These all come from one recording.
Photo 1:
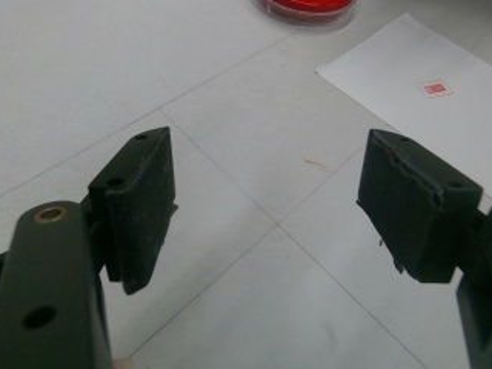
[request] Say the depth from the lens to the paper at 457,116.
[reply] Depth: 8.0 inches.
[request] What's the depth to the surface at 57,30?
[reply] It's 8.0 inches away.
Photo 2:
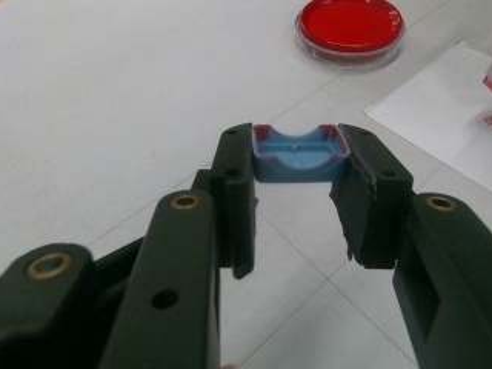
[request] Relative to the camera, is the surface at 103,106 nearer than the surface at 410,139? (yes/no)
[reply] No.
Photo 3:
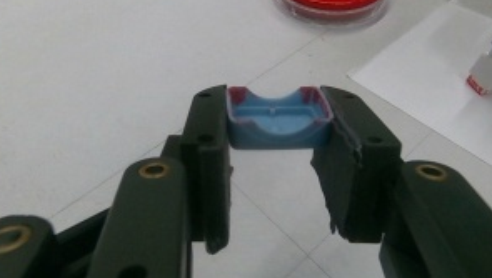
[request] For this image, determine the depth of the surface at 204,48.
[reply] It's about 9.1 inches away.
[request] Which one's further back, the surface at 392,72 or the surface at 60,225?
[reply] I'd go with the surface at 392,72.
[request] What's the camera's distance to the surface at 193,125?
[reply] 3.6 inches.
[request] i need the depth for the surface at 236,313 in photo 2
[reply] That's 5.6 inches.
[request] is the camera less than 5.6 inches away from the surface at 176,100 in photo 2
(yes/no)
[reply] No.
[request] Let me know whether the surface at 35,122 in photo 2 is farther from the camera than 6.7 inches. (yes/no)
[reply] Yes.
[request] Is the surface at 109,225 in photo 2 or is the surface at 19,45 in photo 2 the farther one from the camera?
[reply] The surface at 19,45 in photo 2 lies farther out.
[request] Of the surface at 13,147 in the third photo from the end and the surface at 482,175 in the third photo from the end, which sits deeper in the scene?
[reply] I think the surface at 482,175 in the third photo from the end.
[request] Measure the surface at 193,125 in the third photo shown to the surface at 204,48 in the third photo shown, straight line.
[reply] It comes to 5.9 inches.
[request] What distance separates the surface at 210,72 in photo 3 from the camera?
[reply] 8.6 inches from the camera.
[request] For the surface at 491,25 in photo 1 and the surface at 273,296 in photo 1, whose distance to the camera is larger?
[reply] The more distant is the surface at 491,25 in photo 1.
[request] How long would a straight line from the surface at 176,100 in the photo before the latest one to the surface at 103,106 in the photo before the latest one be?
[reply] Around 1.9 inches, point to point.
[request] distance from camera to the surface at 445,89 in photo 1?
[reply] Close to 8.5 inches.
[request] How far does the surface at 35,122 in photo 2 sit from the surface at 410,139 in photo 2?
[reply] That's roughly 9.2 inches.
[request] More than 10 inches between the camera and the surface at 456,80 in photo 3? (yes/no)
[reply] No.
